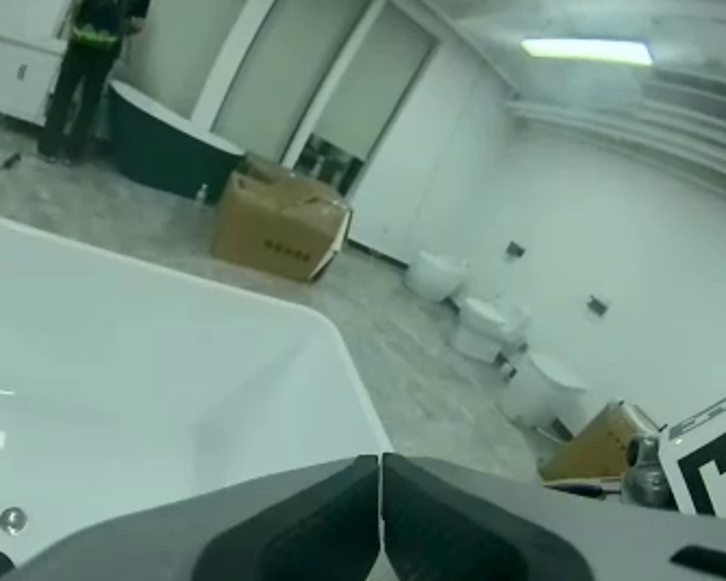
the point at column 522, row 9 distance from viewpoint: 2.07m
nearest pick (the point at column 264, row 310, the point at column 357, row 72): the point at column 264, row 310
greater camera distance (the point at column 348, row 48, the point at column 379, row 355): the point at column 348, row 48
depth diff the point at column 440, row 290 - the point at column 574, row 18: 1.81m
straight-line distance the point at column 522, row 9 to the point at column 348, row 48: 1.69m
